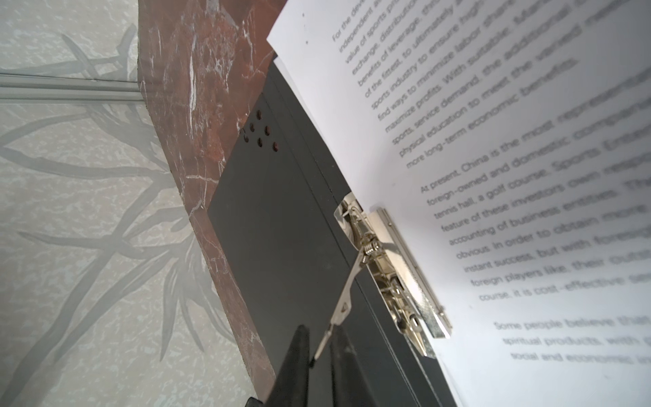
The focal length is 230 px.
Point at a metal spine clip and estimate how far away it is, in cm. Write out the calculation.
Pixel: (414, 308)
Opposite edges: (376, 285), (415, 262)
Apparent size = sqrt((415 - 376)^2 + (285 - 262)^2) = 45 px
Real size ≈ 2.6 cm
Depth = focal length * real size / apparent size = 230 * 2.6 / 45 = 13.3 cm
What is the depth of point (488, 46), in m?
0.082
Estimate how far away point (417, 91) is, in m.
0.100
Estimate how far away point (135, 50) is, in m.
0.445
